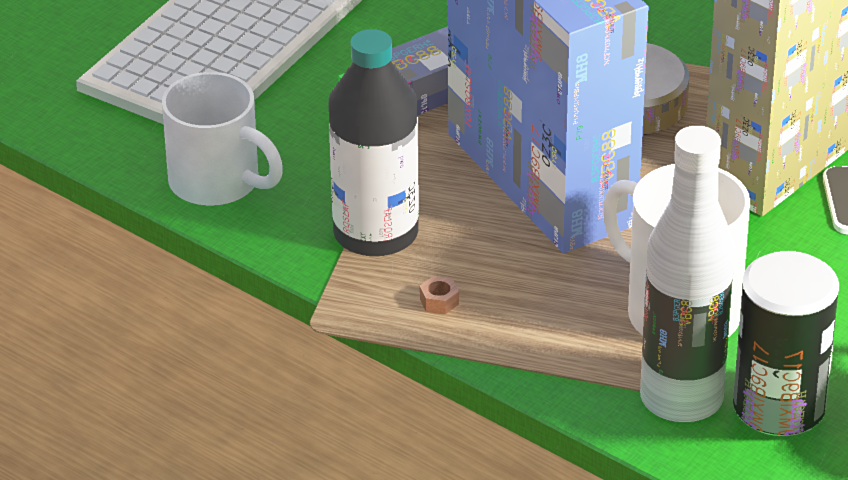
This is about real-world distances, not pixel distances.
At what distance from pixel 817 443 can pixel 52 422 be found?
1392mm

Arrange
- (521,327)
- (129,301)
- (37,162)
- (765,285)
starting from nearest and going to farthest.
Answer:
1. (765,285)
2. (521,327)
3. (37,162)
4. (129,301)

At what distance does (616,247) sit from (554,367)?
0.372 ft

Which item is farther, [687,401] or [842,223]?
[842,223]

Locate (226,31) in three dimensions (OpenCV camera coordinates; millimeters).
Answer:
(-162, -171, 2496)

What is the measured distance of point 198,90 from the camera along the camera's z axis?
93.01 inches

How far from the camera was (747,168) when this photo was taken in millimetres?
2316

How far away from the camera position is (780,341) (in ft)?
6.850

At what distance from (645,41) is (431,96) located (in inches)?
10.51

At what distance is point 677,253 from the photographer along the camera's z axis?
2068 millimetres

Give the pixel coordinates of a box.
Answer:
[551,105]

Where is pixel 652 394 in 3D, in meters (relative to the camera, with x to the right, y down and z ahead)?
(0.162, 0.109, 2.157)

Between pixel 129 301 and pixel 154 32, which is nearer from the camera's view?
pixel 154 32

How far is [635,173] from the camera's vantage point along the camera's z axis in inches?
90.17

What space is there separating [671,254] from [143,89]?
553 millimetres

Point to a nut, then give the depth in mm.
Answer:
(439, 289), 2263 mm

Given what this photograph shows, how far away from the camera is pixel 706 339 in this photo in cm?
211.2

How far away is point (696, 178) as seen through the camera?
2.036 meters

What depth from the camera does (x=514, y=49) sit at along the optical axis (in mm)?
2255
